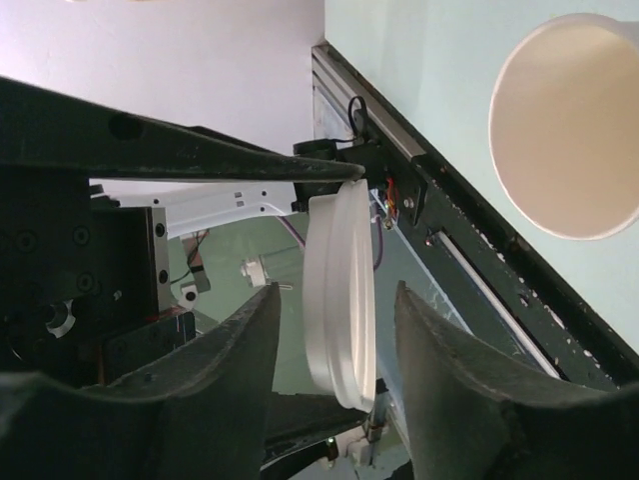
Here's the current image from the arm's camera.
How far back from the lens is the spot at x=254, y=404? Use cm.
10.3 cm

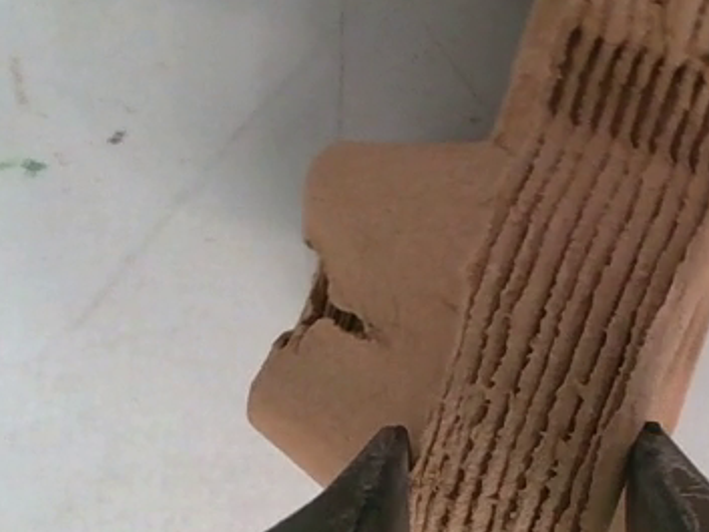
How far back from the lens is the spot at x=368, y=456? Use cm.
12.4 cm

